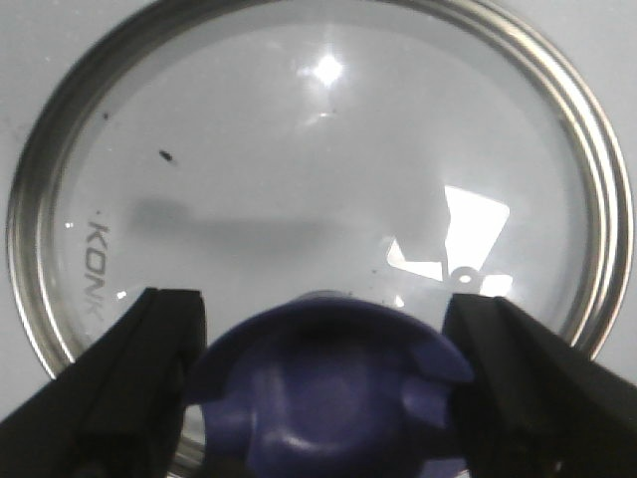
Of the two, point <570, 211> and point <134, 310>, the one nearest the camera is point <134, 310>.
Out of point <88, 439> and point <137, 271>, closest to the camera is point <88, 439>.
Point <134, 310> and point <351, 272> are 0.066m apart.
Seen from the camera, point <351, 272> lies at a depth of 0.145m.
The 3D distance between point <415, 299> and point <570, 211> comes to 0.050m.
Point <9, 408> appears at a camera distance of 0.162m.
